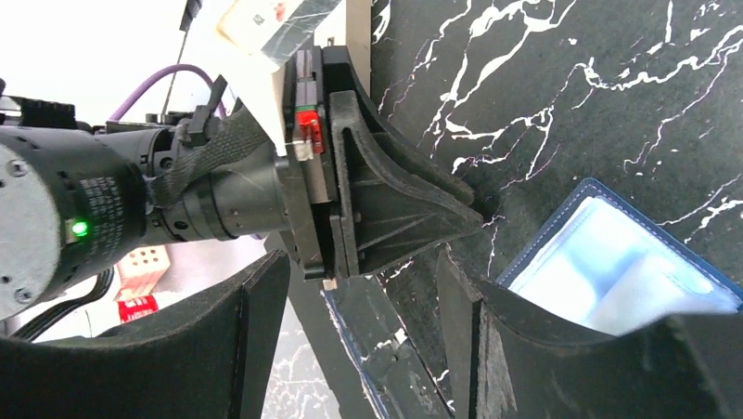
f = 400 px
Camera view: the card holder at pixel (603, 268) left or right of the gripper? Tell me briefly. Should be right.
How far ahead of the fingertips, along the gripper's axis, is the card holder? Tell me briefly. About 1.9 cm along the axis.
